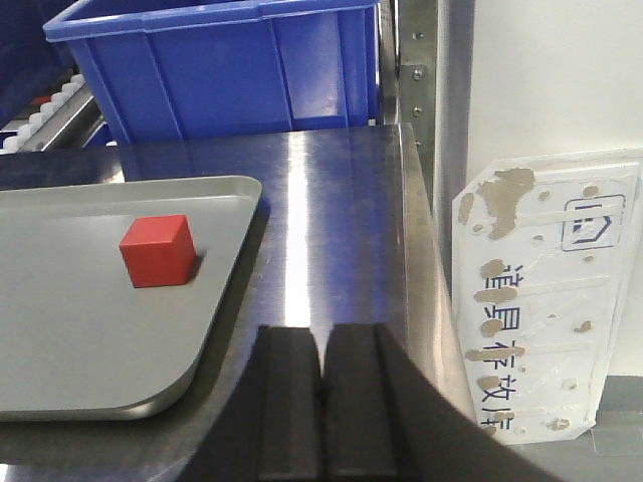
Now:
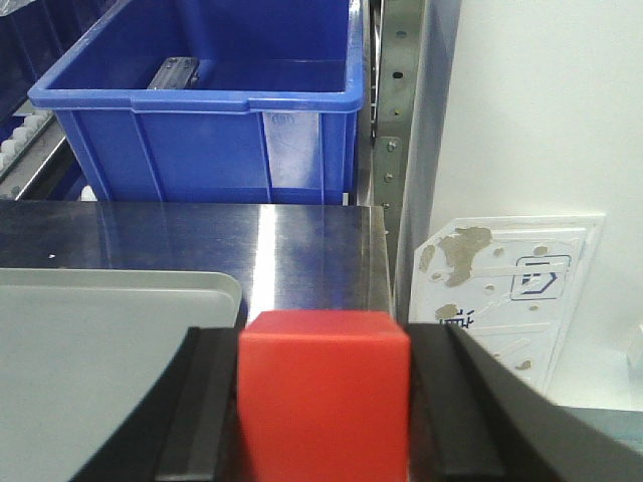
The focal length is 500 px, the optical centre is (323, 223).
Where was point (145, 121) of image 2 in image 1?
[158, 43]
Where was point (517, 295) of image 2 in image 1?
[569, 245]
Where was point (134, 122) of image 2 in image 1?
[147, 46]
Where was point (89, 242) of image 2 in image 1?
[110, 171]
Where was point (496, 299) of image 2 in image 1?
[546, 251]
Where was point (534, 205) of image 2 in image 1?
[579, 138]
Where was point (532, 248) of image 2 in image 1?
[581, 189]
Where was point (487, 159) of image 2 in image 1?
[523, 88]
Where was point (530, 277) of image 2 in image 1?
[582, 223]
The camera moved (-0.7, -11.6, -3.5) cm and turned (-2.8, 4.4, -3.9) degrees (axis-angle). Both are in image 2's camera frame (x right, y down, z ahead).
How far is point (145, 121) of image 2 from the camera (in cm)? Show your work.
In image 1: (158, 43)
Lens distortion: small
With the camera's turn undone = (158, 43) rotated by (2.8, -4.4, 3.9) degrees = (125, -4)
Disparity in y = -4 - 121 = -125 px
Pixels from centre = -4 - 223 = -227 px
Depth = (focal length · move down - pixels from centre · move ahead) / disparity = (500 · (-11.6) - (-227) · (-3.5)) / (-125) = (-5800 - 794.5) / (-125) = -6594.5 / (-125) = 52.8 cm
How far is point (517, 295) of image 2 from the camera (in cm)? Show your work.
In image 1: (569, 245)
Lens distortion: small
With the camera's turn undone = (569, 245) rotated by (2.8, -4.4, 3.9) degrees = (521, 235)
Disparity in y = 235 - 295 = -60 px
Pixels from centre = 235 - 223 = 12 px
Depth = (focal length · move down - pixels from centre · move ahead) / disparity = (500 · (-11.6) - 12 · (-3.5)) / (-60) = (-5800 - (-42)) / (-60) = -5758 / (-60) = 96.0 cm
